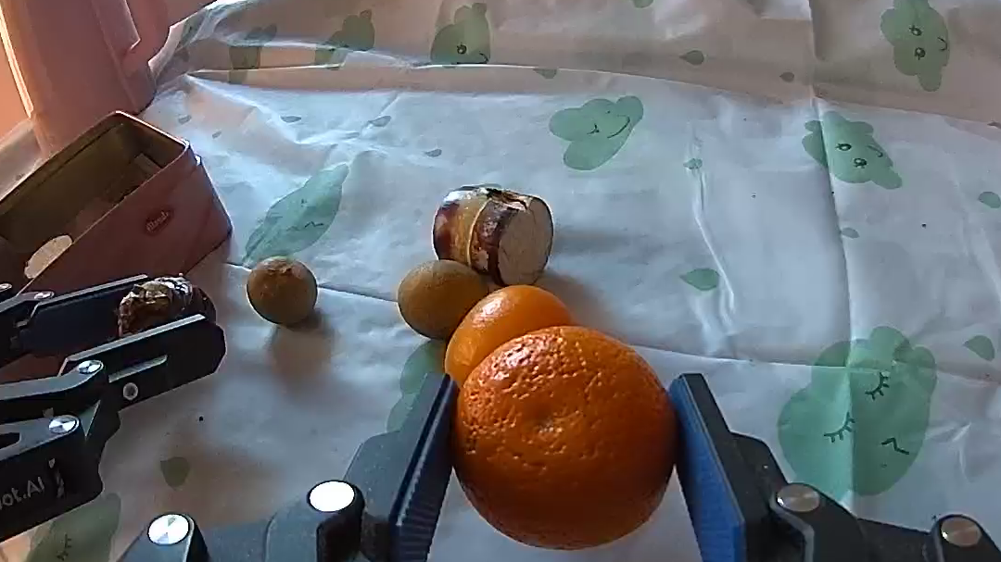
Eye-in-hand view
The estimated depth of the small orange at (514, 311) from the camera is 5.9 inches.
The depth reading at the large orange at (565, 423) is 3.8 inches.
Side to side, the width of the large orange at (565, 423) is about 1.6 inches.
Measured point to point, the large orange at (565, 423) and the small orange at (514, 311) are 2.2 inches apart.
